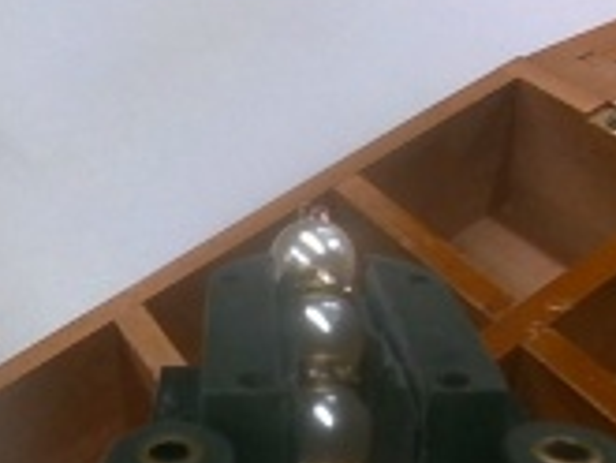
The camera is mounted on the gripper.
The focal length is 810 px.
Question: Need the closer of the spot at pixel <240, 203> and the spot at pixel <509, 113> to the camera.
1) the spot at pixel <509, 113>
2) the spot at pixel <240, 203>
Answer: 1)

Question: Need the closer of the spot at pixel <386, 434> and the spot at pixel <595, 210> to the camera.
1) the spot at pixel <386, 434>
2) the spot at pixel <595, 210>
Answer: 1)

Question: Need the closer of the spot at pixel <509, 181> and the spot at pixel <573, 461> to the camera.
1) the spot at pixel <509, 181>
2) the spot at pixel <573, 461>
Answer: 2)

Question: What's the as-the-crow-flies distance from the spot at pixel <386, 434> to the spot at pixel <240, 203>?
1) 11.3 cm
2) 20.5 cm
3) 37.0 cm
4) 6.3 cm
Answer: 2)

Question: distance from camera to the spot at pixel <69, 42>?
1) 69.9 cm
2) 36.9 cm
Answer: 2)

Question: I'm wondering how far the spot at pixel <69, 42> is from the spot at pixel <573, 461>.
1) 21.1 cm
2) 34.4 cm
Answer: 2)

